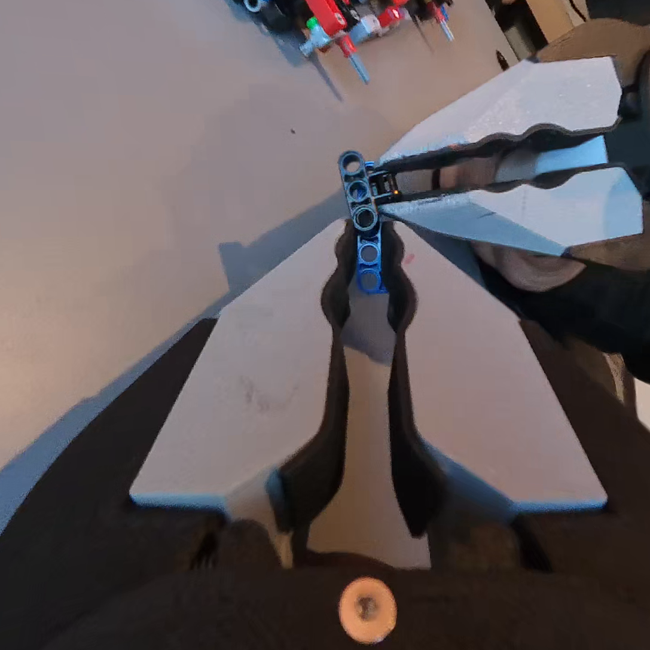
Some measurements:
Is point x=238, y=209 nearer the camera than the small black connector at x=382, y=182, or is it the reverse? Closer: the small black connector at x=382, y=182
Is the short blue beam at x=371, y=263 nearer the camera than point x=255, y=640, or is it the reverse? Closer: point x=255, y=640
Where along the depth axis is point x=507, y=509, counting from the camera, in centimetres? Approximately 6.4 centimetres.
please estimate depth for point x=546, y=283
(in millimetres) About 248 millimetres.
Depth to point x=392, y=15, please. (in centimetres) 25.2 centimetres.
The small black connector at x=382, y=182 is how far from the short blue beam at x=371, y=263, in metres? My estimate is 0.024 metres.
